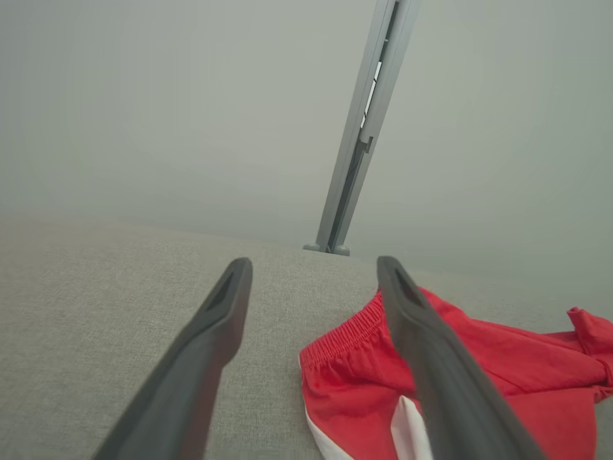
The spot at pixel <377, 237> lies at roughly 76.4 cm from the camera.
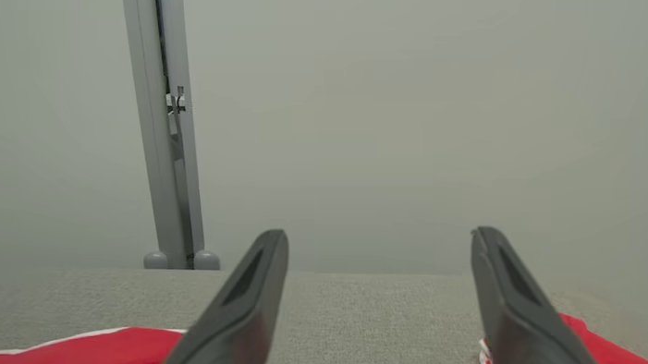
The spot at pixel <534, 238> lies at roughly 71.0 cm from the camera.
